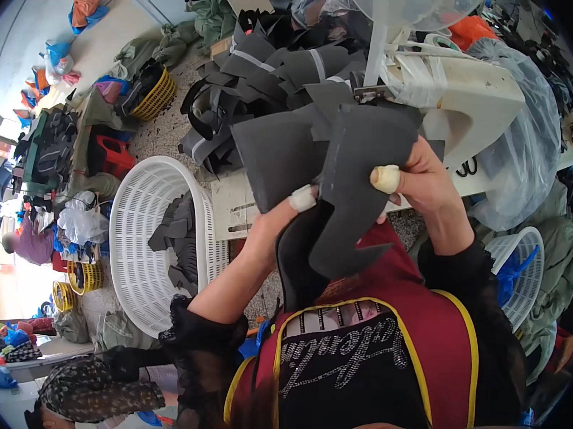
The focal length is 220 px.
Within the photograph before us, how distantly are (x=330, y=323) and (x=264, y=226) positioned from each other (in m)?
0.129

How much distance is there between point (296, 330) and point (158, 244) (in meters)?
0.778

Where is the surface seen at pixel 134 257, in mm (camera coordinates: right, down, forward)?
(-590, 170, 701)

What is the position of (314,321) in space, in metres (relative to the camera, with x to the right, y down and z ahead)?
(0.033, 0.119, 0.224)

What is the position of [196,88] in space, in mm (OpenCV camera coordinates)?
(-216, -312, 445)

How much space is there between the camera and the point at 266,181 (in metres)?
0.207

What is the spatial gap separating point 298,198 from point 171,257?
2.769ft

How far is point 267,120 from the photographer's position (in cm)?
20.2

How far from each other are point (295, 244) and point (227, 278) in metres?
0.103

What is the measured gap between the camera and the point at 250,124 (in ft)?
0.652

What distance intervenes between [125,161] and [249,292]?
197.0 cm

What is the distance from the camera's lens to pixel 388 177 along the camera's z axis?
0.165 m

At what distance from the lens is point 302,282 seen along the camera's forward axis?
24.5 cm

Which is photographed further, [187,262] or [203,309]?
[187,262]

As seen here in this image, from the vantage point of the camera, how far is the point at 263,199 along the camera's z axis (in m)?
0.211

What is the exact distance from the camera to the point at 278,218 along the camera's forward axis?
20.6 centimetres

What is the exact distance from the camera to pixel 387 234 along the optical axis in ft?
1.915

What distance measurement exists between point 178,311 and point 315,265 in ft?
0.764

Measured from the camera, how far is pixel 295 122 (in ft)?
0.675
